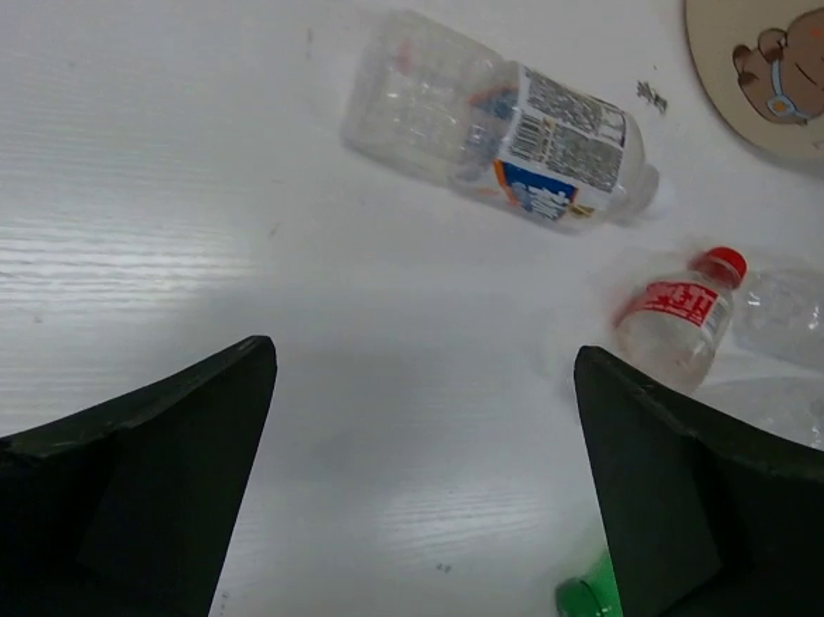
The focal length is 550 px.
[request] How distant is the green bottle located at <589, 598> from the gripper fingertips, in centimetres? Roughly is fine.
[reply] It measures 27 cm.
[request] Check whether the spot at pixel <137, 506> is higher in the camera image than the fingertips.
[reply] No.
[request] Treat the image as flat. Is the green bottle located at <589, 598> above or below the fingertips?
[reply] The green bottle located at <589, 598> appears below the fingertips in the image.
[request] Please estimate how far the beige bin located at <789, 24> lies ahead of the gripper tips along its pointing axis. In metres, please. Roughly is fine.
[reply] 0.25 m along the approach axis.
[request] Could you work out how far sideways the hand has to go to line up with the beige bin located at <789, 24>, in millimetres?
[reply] Looks like 212 mm right.
